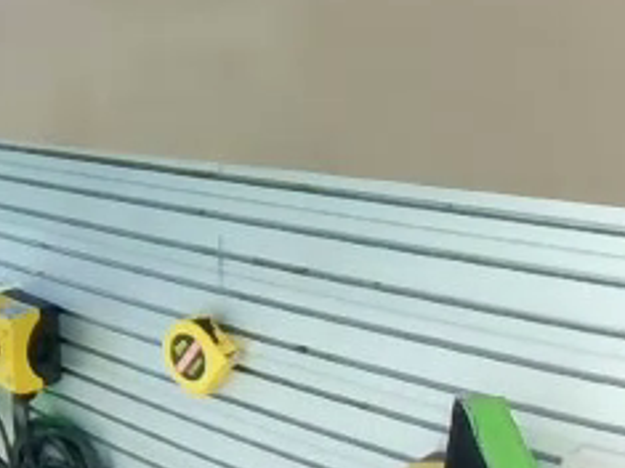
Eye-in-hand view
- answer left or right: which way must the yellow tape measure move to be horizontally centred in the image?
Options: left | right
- right
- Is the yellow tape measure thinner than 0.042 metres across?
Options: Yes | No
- No
